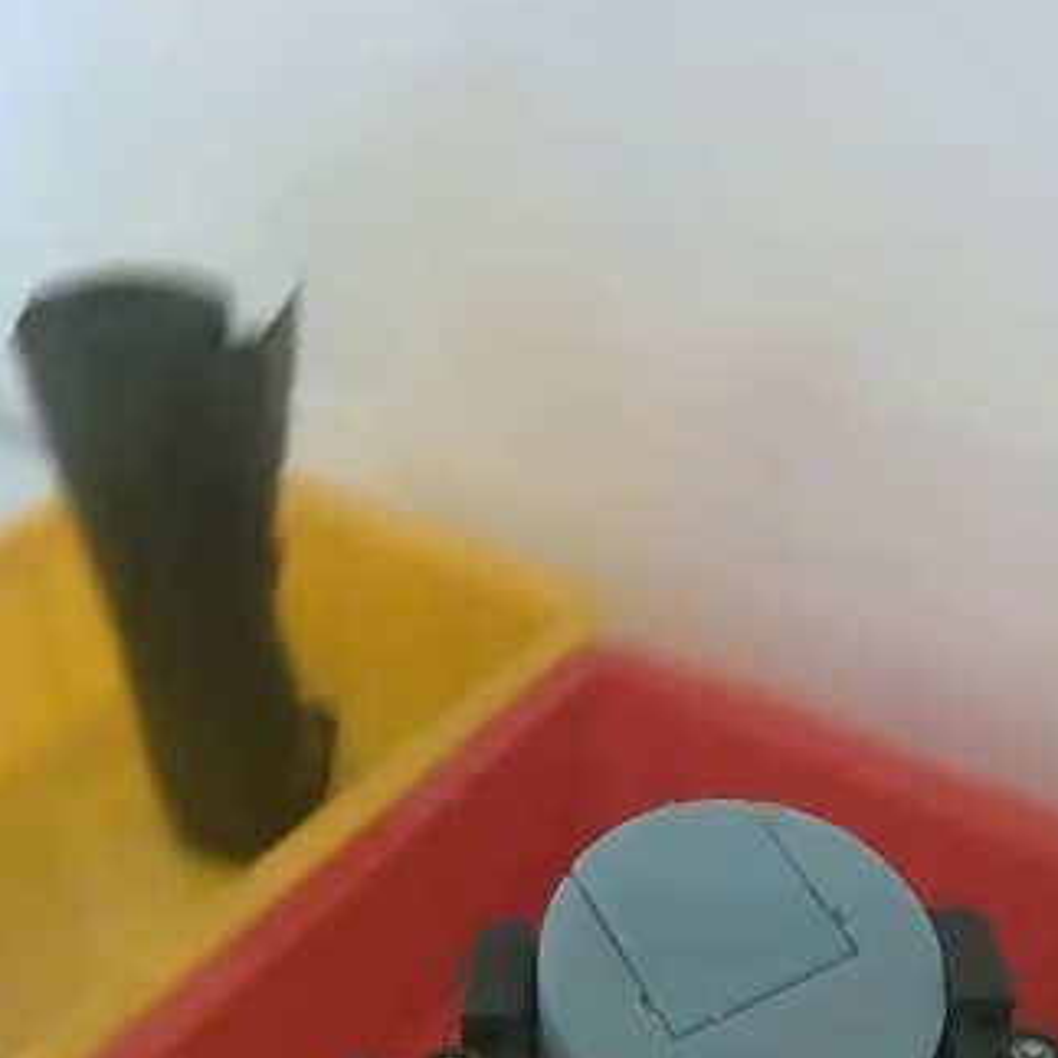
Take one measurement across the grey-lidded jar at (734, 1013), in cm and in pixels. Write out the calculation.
Real size ~ 4.9 cm
Endpoints: (538, 1013), (944, 1013)
Size in pixels = 944 - 538 = 406 px
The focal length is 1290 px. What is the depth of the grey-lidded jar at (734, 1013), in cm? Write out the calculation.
Depth = focal length * real size / size in pixels = 1290 * 4.9 / 406 = 15.6 cm
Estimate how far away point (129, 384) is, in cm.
27.3
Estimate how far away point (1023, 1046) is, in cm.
15.1
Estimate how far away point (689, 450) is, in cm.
35.6
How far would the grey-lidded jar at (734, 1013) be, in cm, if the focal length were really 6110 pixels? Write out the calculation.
Depth = focal length * real size / size in pixels = 6110 * 4.9 / 406 = 73.7 cm
